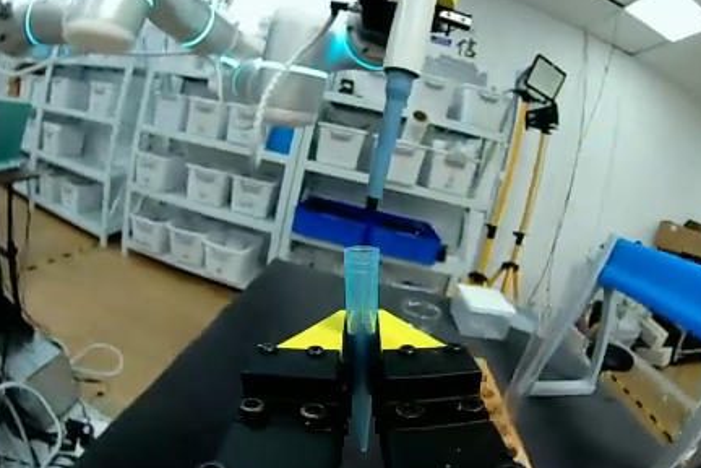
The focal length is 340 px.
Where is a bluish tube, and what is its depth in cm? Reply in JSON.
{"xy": [398, 78], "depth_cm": 19.9}
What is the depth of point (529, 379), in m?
0.223
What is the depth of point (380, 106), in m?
1.900
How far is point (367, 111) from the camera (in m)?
2.344
